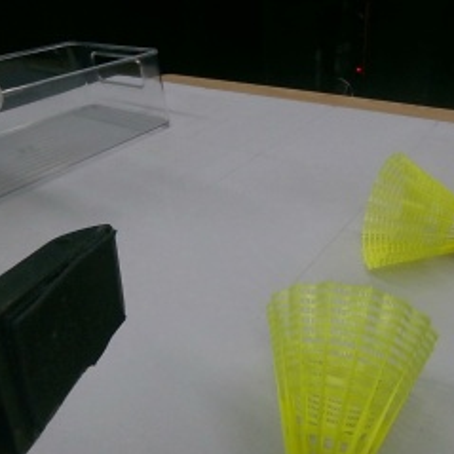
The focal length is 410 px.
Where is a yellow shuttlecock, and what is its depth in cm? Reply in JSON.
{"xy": [354, 339], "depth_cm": 13.1}
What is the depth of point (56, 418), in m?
0.164
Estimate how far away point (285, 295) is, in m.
0.147
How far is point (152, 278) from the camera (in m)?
0.236
